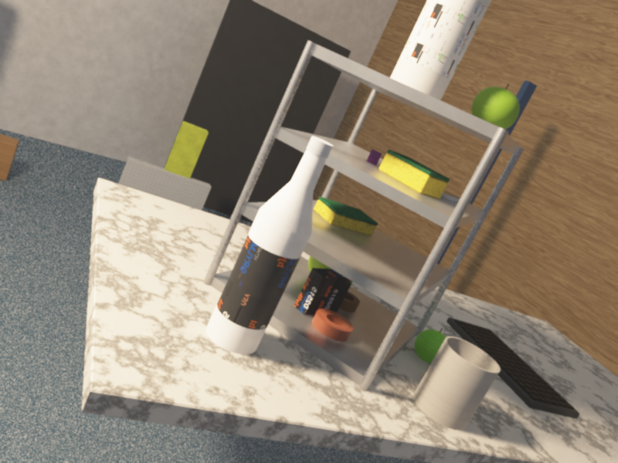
> Can you measure the mug at (456, 383) to the keyboard at (515, 370)? Roughly is fine. Use a full sentence.
The keyboard at (515, 370) lies at a distance from the mug at (456, 383) of about 39 cm.
> How far back from the lens is the spot at pixel (437, 275)? Roughly is fine. Use a full sentence.
Seen from the camera, the spot at pixel (437, 275) lies at a depth of 101 cm.
> I want to know how far the keyboard at (515, 370) is from the camera. Roughly is fine. Use a full sentence.
From the viewpoint of this photo, the keyboard at (515, 370) is 115 cm away.
> Could you estimate how far the mug at (456, 383) is from the camera? Roughly is fine. Use a full sentence.
By my estimate, the mug at (456, 383) is 82 cm from the camera.
> Is the spot at pixel (475, 387) or the sponge at (345, 216) the nearer one? Use a full sentence.
Of the spot at pixel (475, 387) and the sponge at (345, 216), nearest the camera position is the spot at pixel (475, 387).
> Estimate depth: the spot at pixel (381, 265). Roughly is fine. Use a full sentence.
The camera's distance to the spot at pixel (381, 265) comes out to 91 cm.
